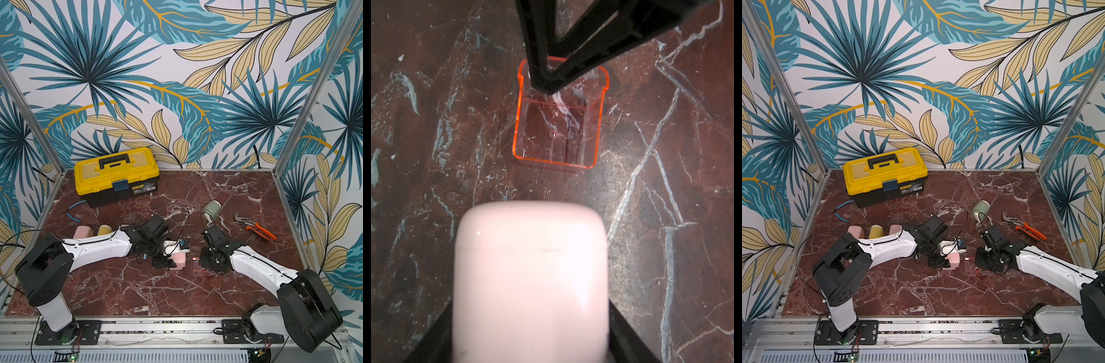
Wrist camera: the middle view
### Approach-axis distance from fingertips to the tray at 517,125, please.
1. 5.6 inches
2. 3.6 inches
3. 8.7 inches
2

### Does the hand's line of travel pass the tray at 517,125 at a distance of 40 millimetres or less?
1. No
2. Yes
1

